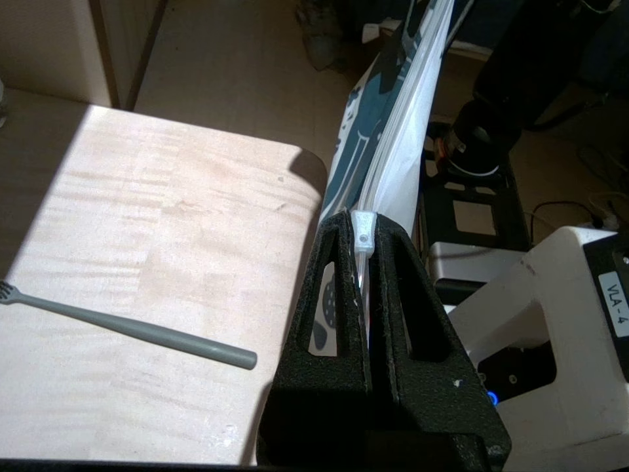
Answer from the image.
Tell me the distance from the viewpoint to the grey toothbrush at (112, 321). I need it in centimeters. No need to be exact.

approximately 27 cm

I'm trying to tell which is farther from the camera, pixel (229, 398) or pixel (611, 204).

pixel (611, 204)

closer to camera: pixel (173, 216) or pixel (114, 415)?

pixel (114, 415)

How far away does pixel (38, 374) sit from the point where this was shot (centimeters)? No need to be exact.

approximately 25 cm

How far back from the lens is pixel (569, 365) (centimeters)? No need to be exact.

approximately 28 cm

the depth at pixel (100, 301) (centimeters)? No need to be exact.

approximately 28 cm

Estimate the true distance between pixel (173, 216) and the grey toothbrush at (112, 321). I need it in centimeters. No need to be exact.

approximately 9 cm

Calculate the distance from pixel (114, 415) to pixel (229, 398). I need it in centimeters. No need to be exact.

approximately 7 cm

